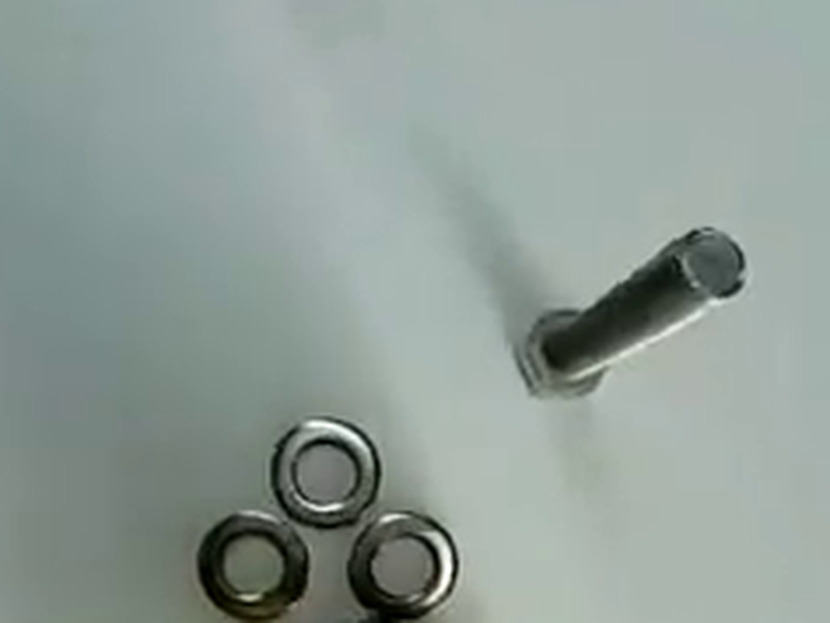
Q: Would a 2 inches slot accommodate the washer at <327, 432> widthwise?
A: yep
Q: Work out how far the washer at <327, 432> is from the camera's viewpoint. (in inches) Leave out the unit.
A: 5.3
